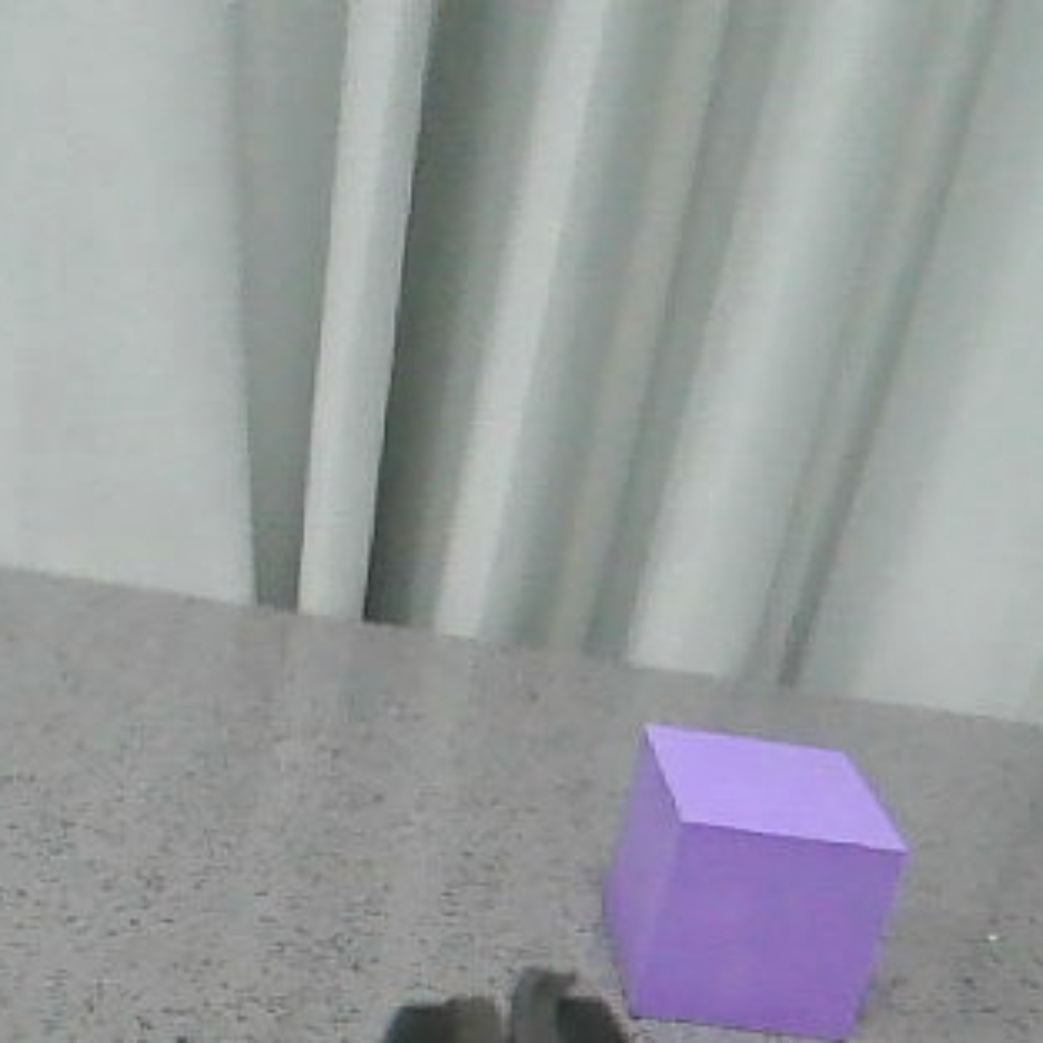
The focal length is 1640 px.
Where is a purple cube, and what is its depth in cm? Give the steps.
Position in the image: (757, 860)
Edge pixels: (732, 1025), (776, 745)
Size in pixels = sqrt((776 - 732)**2 + (1025 - 745)**2) = 283 px
Actual size ~ 7.9 cm
Depth = focal length * actual size / size in pixels = 1640 * 7.9 / 283 = 45.8 cm
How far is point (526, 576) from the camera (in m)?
0.691
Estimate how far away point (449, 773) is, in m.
0.552
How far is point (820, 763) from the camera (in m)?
0.464
